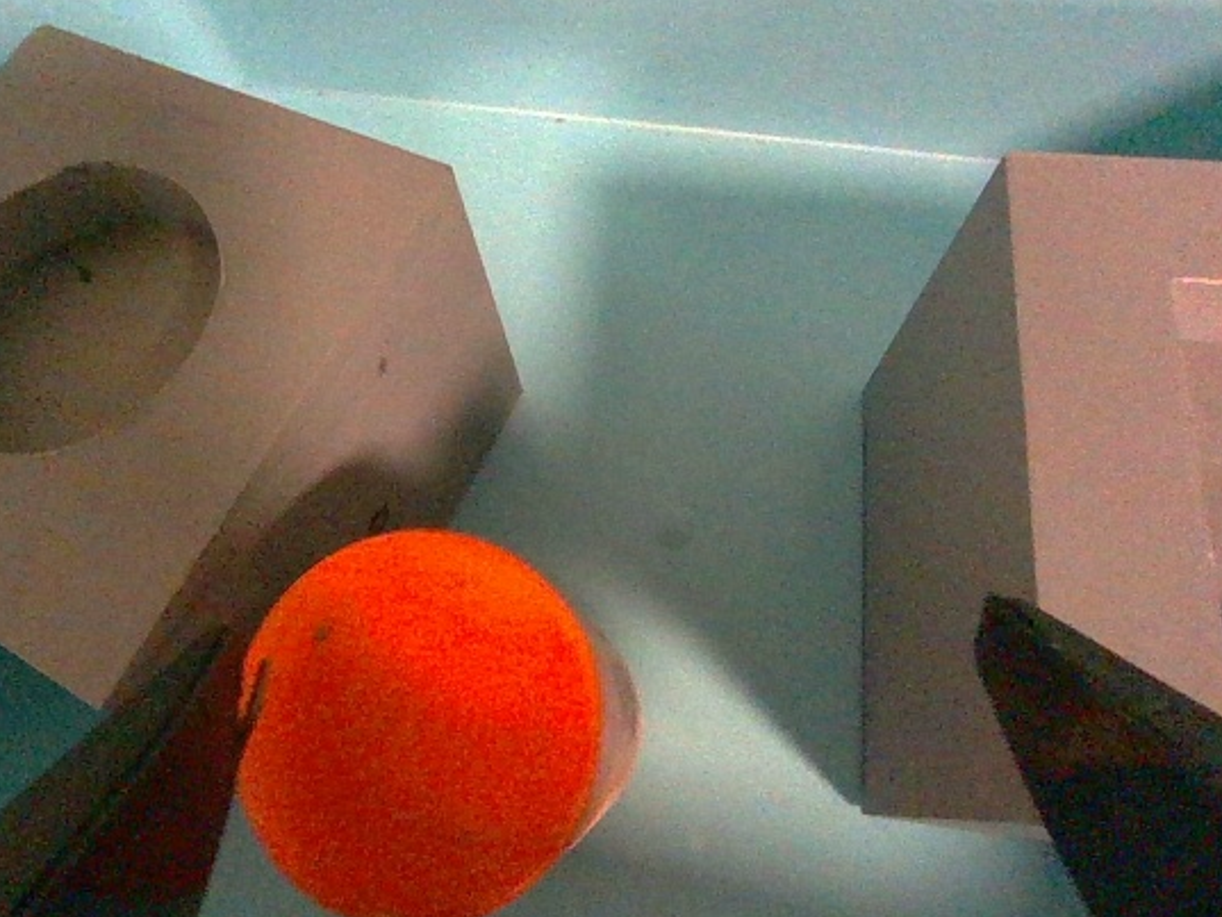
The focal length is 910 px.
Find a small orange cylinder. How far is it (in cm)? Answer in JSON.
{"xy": [428, 720], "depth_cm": 11.1}
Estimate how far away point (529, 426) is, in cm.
21.8
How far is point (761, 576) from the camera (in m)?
0.195
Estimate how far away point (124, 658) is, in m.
0.117
